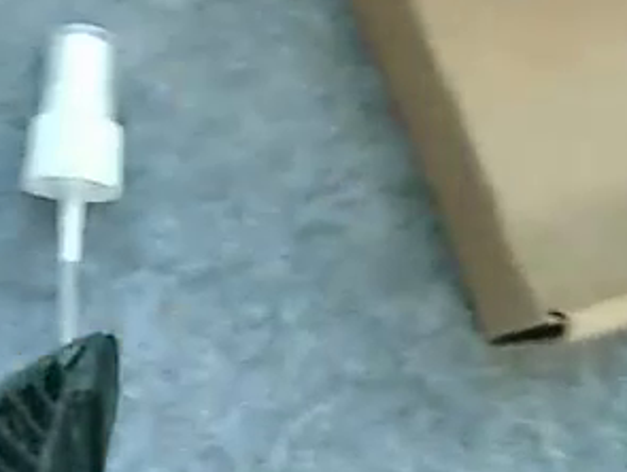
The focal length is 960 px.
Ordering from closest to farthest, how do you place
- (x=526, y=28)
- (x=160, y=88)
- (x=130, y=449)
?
(x=130, y=449), (x=160, y=88), (x=526, y=28)

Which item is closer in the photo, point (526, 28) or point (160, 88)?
point (160, 88)

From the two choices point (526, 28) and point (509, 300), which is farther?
point (526, 28)

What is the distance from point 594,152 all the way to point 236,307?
0.103m

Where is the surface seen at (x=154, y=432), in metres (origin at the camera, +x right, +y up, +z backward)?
(-0.037, -0.046, -0.223)

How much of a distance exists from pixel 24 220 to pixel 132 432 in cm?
5.8

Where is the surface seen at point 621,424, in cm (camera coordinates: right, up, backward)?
(7.4, -4.5, -24.6)

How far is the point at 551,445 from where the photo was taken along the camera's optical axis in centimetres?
24.1

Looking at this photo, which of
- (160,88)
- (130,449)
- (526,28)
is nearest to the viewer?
(130,449)

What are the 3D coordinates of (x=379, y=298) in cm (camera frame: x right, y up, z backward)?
(1.6, -1.5, -24.1)

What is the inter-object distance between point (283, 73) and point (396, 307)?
67 mm

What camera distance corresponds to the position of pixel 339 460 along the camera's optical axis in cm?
23.0

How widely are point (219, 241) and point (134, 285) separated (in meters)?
0.024

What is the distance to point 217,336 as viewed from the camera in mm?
231

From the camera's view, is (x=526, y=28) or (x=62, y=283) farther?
(x=526, y=28)

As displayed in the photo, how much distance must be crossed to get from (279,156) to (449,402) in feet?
0.240

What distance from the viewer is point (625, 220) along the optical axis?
259 millimetres

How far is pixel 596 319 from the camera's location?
0.206 meters

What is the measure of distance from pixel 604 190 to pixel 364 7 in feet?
0.257

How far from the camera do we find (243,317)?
0.234m

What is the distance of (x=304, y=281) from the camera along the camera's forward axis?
0.783ft

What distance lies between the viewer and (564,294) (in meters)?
0.250

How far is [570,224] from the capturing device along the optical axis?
0.255m
